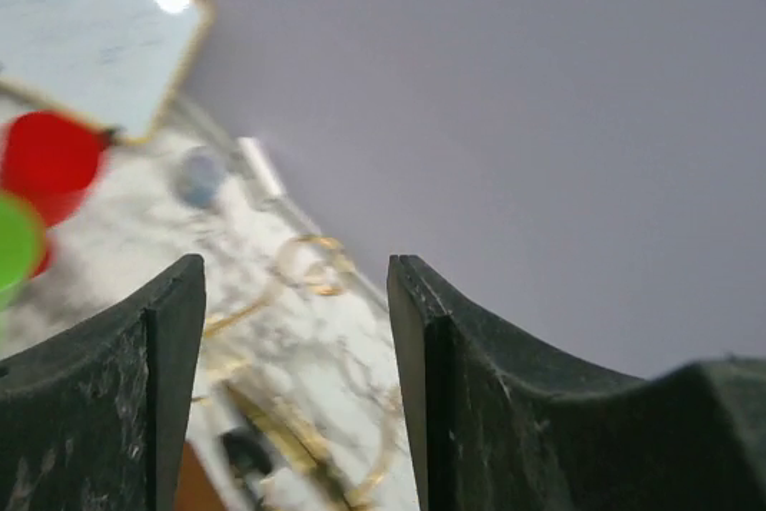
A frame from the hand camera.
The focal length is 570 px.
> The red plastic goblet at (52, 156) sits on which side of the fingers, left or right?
left
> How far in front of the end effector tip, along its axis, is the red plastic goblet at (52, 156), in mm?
~246 mm
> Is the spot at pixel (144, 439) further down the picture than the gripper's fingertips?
yes
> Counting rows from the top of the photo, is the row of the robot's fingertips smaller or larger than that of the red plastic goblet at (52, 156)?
larger
